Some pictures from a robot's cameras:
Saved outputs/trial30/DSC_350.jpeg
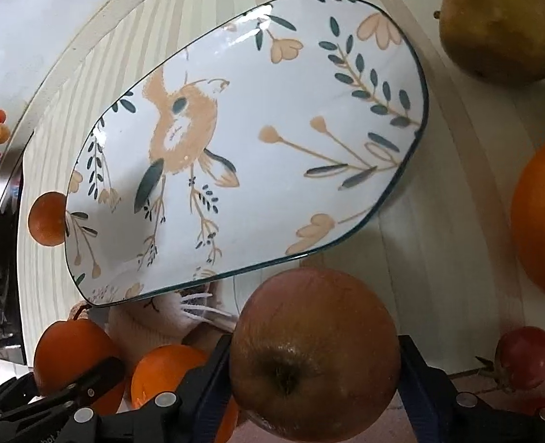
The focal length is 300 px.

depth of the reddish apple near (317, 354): 7 centimeters
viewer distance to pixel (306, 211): 13 centimeters
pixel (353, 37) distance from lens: 13 centimeters
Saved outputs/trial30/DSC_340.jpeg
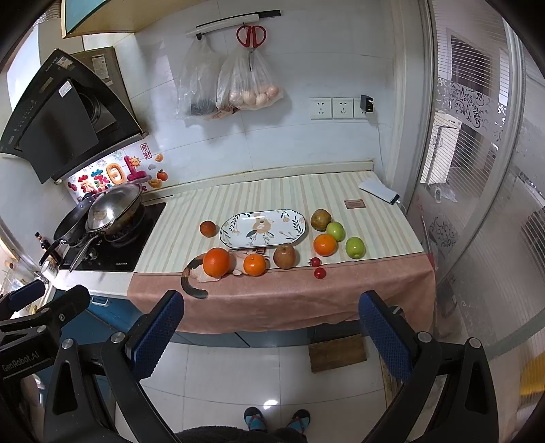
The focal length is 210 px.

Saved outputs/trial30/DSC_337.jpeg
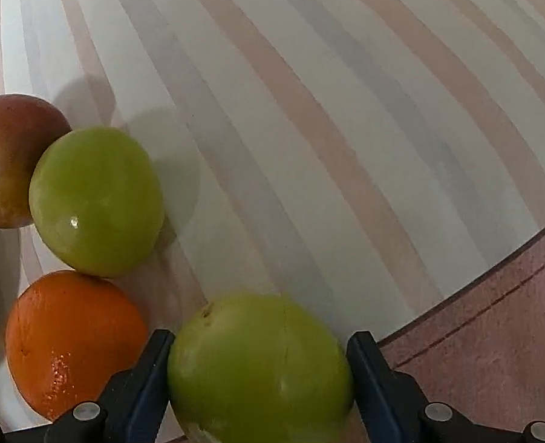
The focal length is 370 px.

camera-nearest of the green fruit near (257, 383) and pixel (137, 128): The green fruit near (257, 383)
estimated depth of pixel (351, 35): 15 centimeters
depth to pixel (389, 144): 14 centimeters
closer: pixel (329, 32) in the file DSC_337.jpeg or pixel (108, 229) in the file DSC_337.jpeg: Pixel (108, 229) in the file DSC_337.jpeg
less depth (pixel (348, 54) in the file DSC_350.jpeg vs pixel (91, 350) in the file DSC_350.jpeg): Pixel (348, 54) in the file DSC_350.jpeg
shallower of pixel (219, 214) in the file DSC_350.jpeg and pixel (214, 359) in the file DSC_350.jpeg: Pixel (214, 359) in the file DSC_350.jpeg
